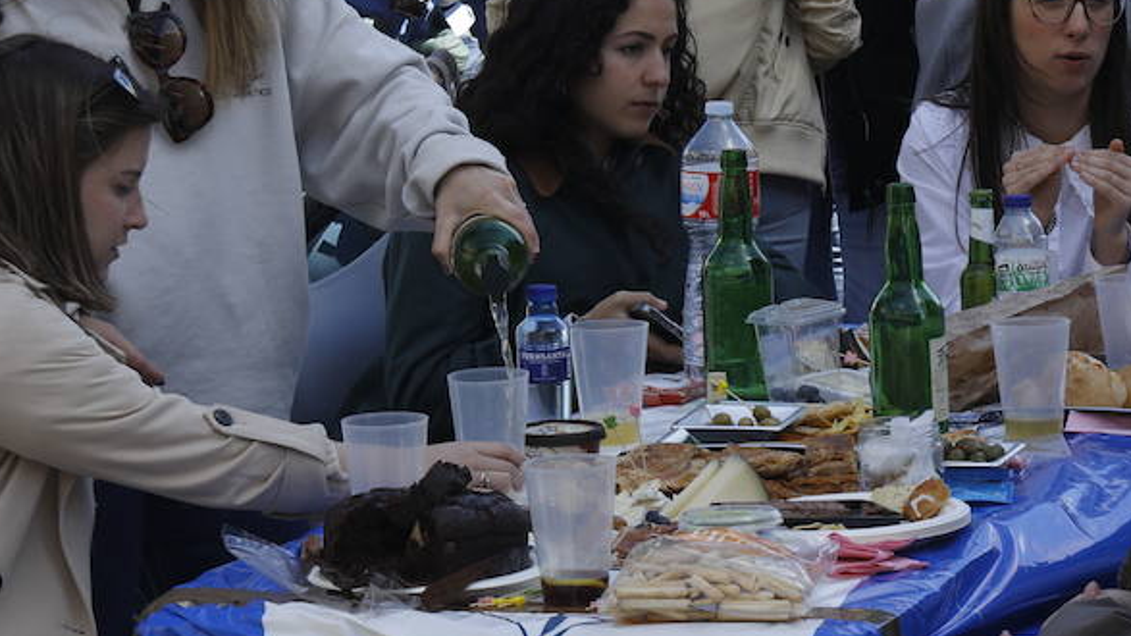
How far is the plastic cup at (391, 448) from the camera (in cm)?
347.7
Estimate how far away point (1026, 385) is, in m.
3.738
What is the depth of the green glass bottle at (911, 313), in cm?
386.7
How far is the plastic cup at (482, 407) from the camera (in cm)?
358.6
